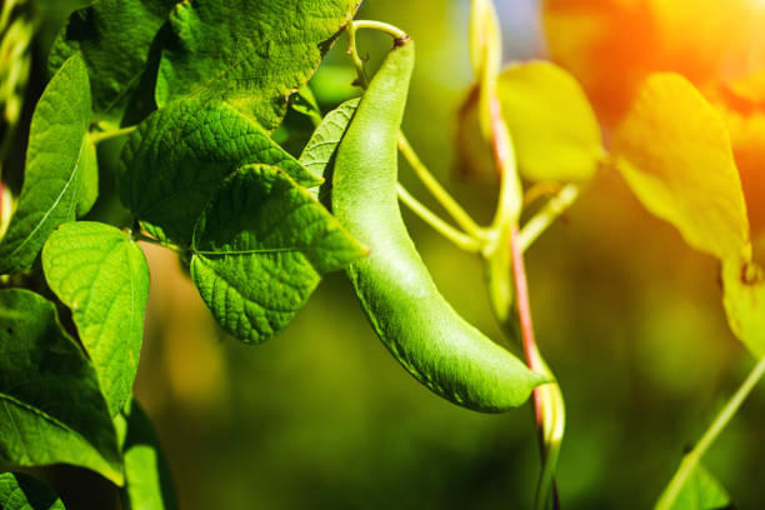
Tell me how far into the scene the yellow-green leaf @ [685, 165] sits, measured from the camera. Give it in centimetres. Use a full sentence. -> The distance from the camera to the yellow-green leaf @ [685, 165] is 30.3 centimetres.
distance camera the reddish stem @ [525, 316]
Give it in centimetres. Use a full sentence. -> The reddish stem @ [525, 316] has a depth from the camera of 31.0 centimetres.
Say the depth of point [391, 271]. Give it in centimetres. Use a full sentence. -> The camera depth at point [391, 271] is 25.7 centimetres.
Estimate the true distance between the yellow-green leaf @ [685, 165] and the plant stem @ [440, 191]. Give it in centimetres. Use a full sentence. -> The yellow-green leaf @ [685, 165] and the plant stem @ [440, 191] are 8.0 centimetres apart.
does the green leaf @ [191, 163] sit further than 20 centimetres away from the lens
(Y/N) -> Y.
The green bean pod @ [405, 269] or the plant stem @ [440, 191]: which one is nearer the camera? Use a full sentence. -> Between the green bean pod @ [405, 269] and the plant stem @ [440, 191], the one closer to the camera is the green bean pod.
